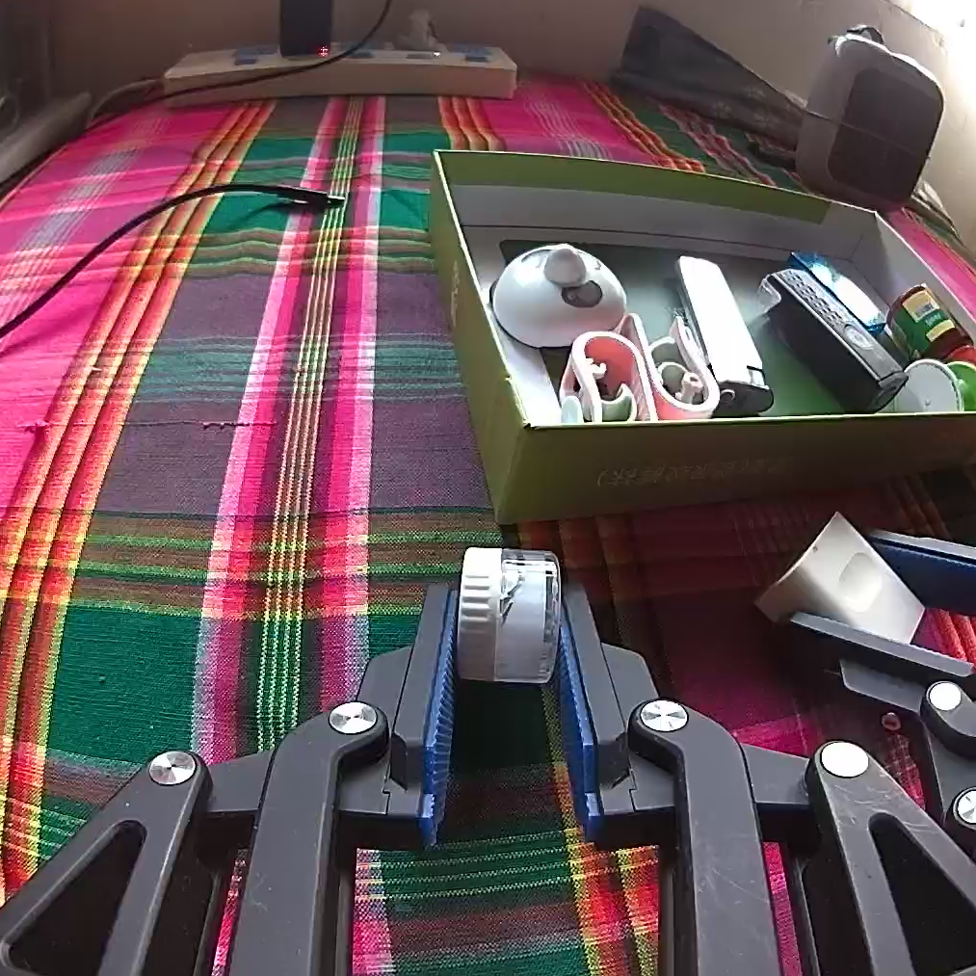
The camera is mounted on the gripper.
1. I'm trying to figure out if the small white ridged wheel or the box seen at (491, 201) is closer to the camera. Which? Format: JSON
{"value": "small white ridged wheel"}
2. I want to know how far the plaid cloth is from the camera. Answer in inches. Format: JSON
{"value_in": 5.2}
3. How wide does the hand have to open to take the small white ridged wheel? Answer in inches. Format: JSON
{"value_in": 0.7}
